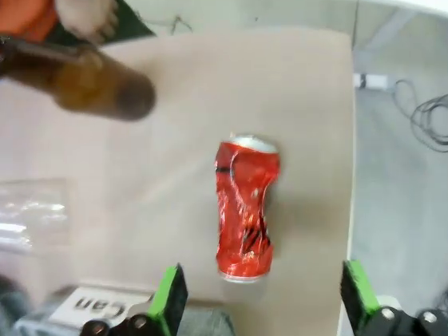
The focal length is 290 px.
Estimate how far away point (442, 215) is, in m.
1.136
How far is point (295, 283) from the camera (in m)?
0.303
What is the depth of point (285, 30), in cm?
27.0
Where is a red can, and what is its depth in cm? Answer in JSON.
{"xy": [247, 161], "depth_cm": 24.6}
